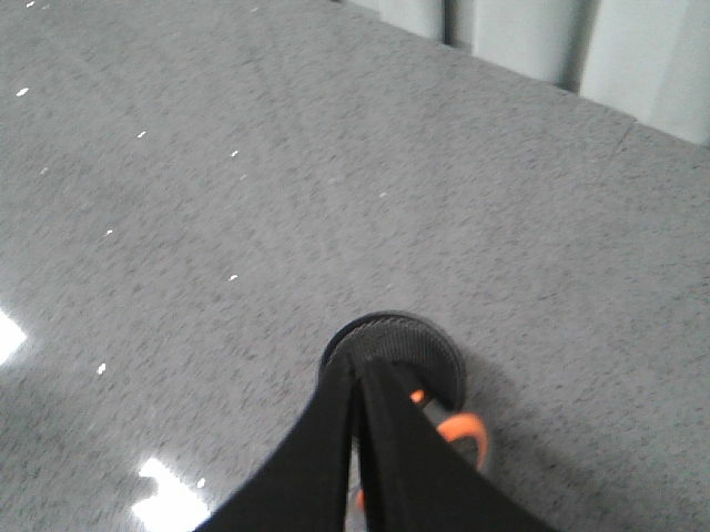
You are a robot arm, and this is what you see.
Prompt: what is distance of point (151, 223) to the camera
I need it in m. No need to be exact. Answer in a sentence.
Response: Point (151, 223) has a depth from the camera of 0.52 m.

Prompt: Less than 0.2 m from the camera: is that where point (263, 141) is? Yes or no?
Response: No.

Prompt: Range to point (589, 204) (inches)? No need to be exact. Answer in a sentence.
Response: In this image, the depth of point (589, 204) is roughly 19 in.

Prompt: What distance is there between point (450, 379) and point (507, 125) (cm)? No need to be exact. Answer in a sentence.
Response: A straight line from point (450, 379) to point (507, 125) would be 30 cm long.

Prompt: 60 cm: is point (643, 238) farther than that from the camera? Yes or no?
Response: No.

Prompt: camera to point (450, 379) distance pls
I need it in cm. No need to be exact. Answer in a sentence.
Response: The distance from the camera to point (450, 379) is 33 cm.

